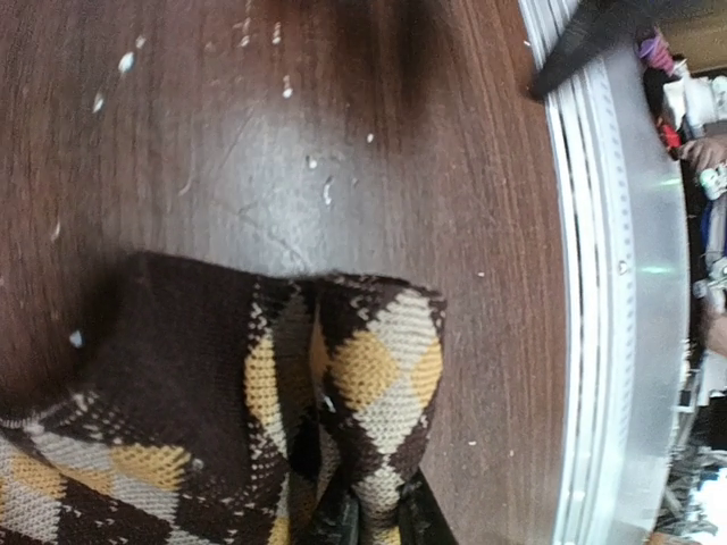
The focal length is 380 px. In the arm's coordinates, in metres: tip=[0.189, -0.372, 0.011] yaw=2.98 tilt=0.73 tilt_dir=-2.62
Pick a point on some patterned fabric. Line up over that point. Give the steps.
Patterned fabric: at (233, 386)
Spot straight below the gripper: (354, 466)
Gap right in the picture ≈ -0.034 m
Gap up in the picture ≈ 0.030 m
Picture right, in the arm's axes = (cos(yaw), sin(yaw)) = (cos(2.98), sin(2.98)) = (-0.987, 0.161)
Picture up, in the arm's axes = (-sin(yaw), cos(yaw)) = (-0.161, -0.987)
Move = gap right × picture right + gap up × picture up = -0.034 × (-0.987, 0.161) + 0.030 × (-0.161, -0.987) = (0.029, -0.035) m
Goal = tip + move = (0.189, -0.372) + (0.029, -0.035) = (0.218, -0.407) m
Distance to move = √(0.029² + (-0.035)²) = 0.045 m
Lined up already (within 0.02 m)? 0.045 ≥ 0.02, so no
